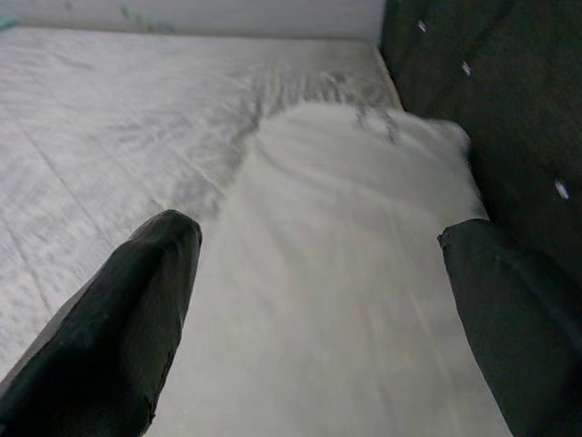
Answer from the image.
The depth gap between the pillow @ (x=337, y=273) and the farther surface at (x=92, y=251) is 22.8 centimeters.
The range from the camera to the surface at (x=385, y=201) is 34.9 centimeters.
The estimated depth of the surface at (x=374, y=269) from the camera is 29.4 centimeters.
